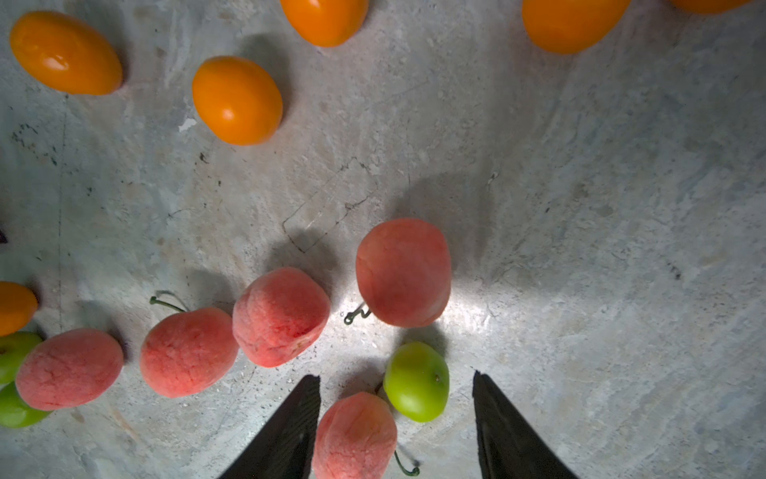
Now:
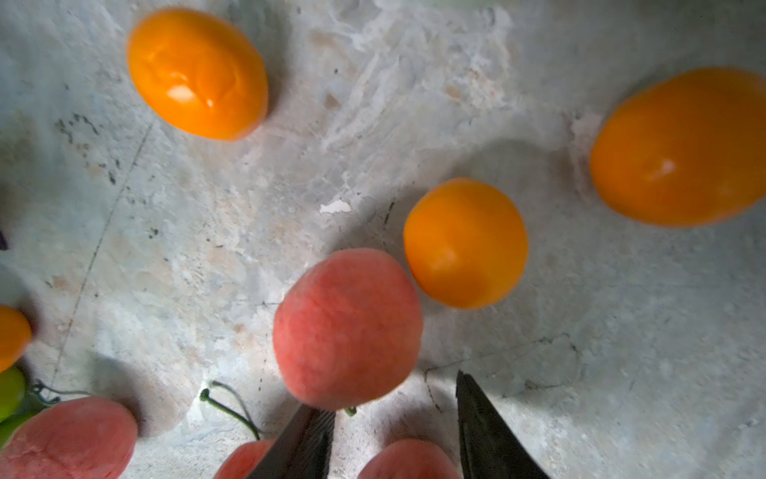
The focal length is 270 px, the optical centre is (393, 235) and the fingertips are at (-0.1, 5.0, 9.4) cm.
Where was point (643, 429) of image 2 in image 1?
[431, 210]
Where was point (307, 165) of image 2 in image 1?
[161, 102]
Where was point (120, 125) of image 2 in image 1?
[48, 121]
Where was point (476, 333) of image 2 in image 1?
[301, 180]
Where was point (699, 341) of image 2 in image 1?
[434, 127]
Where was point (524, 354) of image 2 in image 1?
[335, 184]
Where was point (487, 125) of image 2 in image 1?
[251, 29]
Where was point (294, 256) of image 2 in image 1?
[175, 170]
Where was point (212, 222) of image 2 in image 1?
[120, 167]
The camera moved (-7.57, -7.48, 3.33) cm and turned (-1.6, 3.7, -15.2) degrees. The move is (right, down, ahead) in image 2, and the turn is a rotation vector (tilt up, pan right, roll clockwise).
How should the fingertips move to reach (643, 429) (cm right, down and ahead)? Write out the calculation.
In image 1: (431, 210)
Lens distortion: small
With the camera's turn undone = (431, 210) rotated by (1.6, -3.7, 15.2) degrees = (420, 211)
Parallax in x = 420 − 643 = -223 px
Pixels from centre = 420 − 393 = 27 px
Depth = (focal length × move right − pixels from centre × move ahead) / parallax = (270 × (-7.57) − 27 × 3.33) / (-223) = (-2043.9 − 89.91) / (-223) = -2133.81 / (-223) = 9.6 cm
Right of the camera ≈ 8.9 cm
Down from the camera ≈ 6.5 cm
From the fingertips = (right, down, depth) − fingertips = (8.9, 6.5, 9.6) − (-0.1, 5.0, 9.4) = (9.0, 1.5, 0.2) cm
Between the fingers? no
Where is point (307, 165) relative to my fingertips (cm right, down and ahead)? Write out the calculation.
In image 1: (161, 102)
Lens distortion: small
With the camera's turn undone = (161, 102) rotated by (1.6, -3.7, 15.2) degrees = (173, 21)
Parallax in y = 21 − 165 = -144 px
Pixels from centre = 21 − 235 = -214 px
Depth = (focal length × move down − pixels from centre × move ahead) / parallax = (270 × (-7.48) − (-214) × 3.33) / (-144) = (-2019.6 − (-712.62)) / (-144) = -1306.98 / (-144) = 9.1 cm
Right of the camera ≈ -2.9 cm
Down from the camera ≈ -2.2 cm
From the fingertips = (right, down, depth) − fingertips = (-2.9, -2.2, 9.1) − (-0.1, 5.0, 9.4) = (-2.8, -7.2, -0.3) cm
Between the fingers? no
